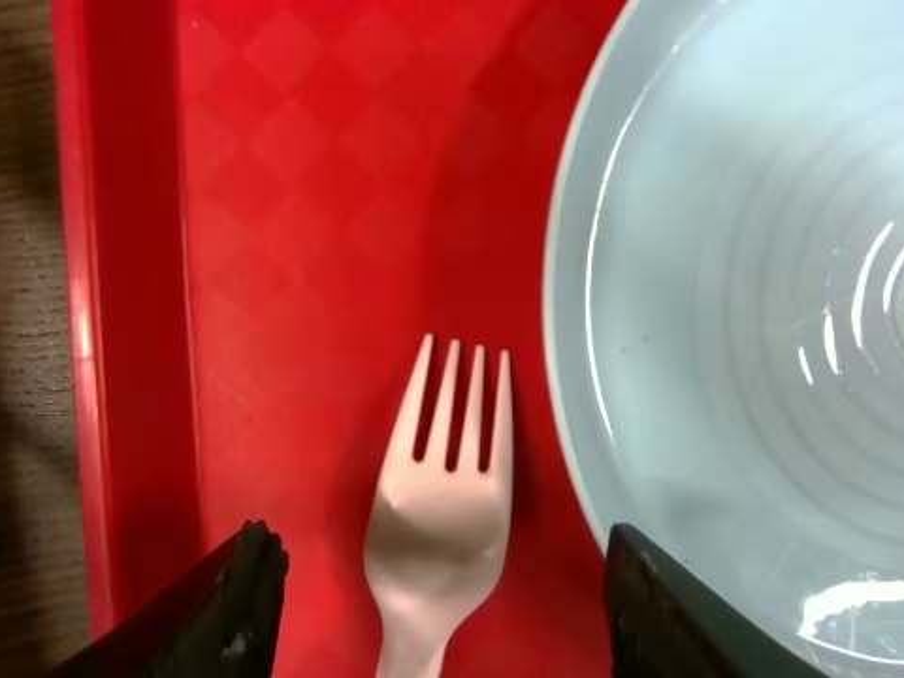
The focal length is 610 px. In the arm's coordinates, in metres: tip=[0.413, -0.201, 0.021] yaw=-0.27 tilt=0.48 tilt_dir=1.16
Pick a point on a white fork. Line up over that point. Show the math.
White fork: pixel (449, 507)
Spot straight below the gripper: (432, 522)
Error right in the picture ~ 0.003 m
Error up in the picture ~ 0.003 m
Picture right, in the arm's axes = (cos(yaw), sin(yaw)) = (cos(-0.27), sin(-0.27)) = (0.964, -0.267)
Picture up, in the arm's axes = (-sin(yaw), cos(yaw)) = (0.267, 0.964)
Move = error right * picture right + error up * picture up = 0.003 * (0.964, -0.267) + 0.003 * (0.267, 0.964) = (0.004, 0.002) m
New position = tip + move = (0.413, -0.201) + (0.004, 0.002) = (0.417, -0.199) m
Length of the move = sqrt(0.004**2 + 0.002**2) = 0.004 m
Lined up before the move (within 0.02 m)? 0.004 < 0.02, so yes
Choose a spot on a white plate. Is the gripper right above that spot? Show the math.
White plate: pixel (803, 283)
Spot straight below the gripper: (432, 522)
Error right in the picture ~ 0.076 m
Error up in the picture ~ 0.047 m
Picture right, in the arm's axes = (cos(yaw), sin(yaw)) = (cos(-0.27), sin(-0.27)) = (0.964, -0.267)
Picture up, in the arm's axes = (-sin(yaw), cos(yaw)) = (0.267, 0.964)
Move = error right * picture right + error up * picture up = 0.076 * (0.964, -0.267) + 0.047 * (0.267, 0.964) = (0.086, 0.025) m
New position = tip + move = (0.413, -0.201) + (0.086, 0.025) = (0.499, -0.176) m
Length of the move = sqrt(0.086**2 + 0.025**2) = 0.090 m
Lined up (within 0.02 m)? 0.090 >= 0.02, so no
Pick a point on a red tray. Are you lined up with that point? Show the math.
Red tray: pixel (294, 225)
Spot straight below the gripper: (432, 522)
Error right in the picture ~ -0.027 m
Error up in the picture ~ 0.057 m
Picture right, in the arm's axes = (cos(yaw), sin(yaw)) = (cos(-0.27), sin(-0.27)) = (0.964, -0.267)
Picture up, in the arm's axes = (-sin(yaw), cos(yaw)) = (0.267, 0.964)
Move = error right * picture right + error up * picture up = -0.027 * (0.964, -0.267) + 0.057 * (0.267, 0.964) = (-0.011, 0.062) m
New position = tip + move = (0.413, -0.201) + (-0.011, 0.062) = (0.402, -0.139) m
Length of the move = sqrt((-0.011)**2 + 0.062**2) = 0.063 m
Lined up (within 0.02 m)? 0.063 >= 0.02, so no
